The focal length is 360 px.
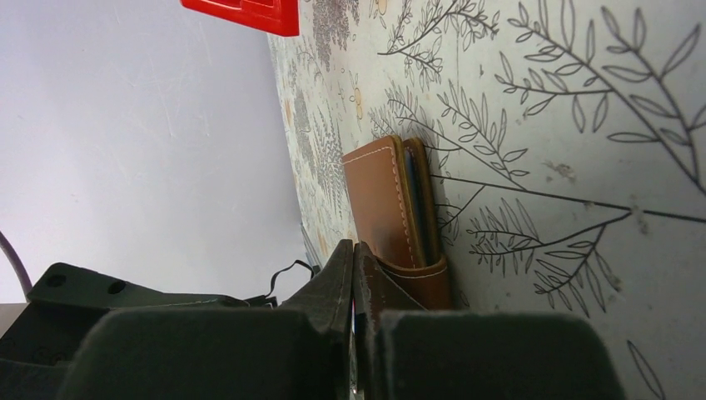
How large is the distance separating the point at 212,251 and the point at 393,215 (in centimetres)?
70.9

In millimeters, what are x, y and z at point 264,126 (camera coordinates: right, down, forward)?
(-184, -156, 720)

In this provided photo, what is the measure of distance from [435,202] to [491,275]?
0.034 metres

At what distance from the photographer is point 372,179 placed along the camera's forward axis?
5.52 inches

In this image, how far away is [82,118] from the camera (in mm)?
639

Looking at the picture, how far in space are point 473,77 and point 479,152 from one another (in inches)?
0.75

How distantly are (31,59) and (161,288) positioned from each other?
18.34 inches

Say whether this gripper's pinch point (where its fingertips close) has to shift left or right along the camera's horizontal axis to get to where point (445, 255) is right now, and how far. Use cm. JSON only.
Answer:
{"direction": "right", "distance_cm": 3.2}

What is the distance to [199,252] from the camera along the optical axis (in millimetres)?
749

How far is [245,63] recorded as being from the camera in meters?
0.684

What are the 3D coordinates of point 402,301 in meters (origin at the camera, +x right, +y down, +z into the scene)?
(0.011, 0.023, 0.085)

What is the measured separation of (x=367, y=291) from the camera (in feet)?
0.295

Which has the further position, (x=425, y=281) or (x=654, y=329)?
(x=425, y=281)

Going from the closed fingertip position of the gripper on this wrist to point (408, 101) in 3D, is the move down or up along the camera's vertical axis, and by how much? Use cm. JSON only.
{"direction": "up", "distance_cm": 5.5}

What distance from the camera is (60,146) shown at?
0.640 metres

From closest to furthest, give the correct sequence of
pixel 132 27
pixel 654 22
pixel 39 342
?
pixel 654 22
pixel 39 342
pixel 132 27

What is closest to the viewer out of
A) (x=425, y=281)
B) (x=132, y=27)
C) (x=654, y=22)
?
(x=654, y=22)

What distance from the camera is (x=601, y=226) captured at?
63mm

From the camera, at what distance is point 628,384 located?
0.064 metres

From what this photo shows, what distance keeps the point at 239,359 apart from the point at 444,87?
9.4 centimetres

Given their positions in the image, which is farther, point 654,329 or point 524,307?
point 524,307

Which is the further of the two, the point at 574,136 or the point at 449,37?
the point at 449,37

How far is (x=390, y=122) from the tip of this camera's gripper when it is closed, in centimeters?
5.4

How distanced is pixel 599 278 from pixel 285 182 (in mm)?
723

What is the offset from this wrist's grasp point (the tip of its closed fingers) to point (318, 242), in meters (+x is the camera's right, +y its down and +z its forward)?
(-0.054, 0.036, 0.369)

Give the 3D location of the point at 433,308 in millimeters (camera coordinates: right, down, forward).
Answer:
(26, 35, 120)

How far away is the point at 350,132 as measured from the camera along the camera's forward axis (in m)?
0.217
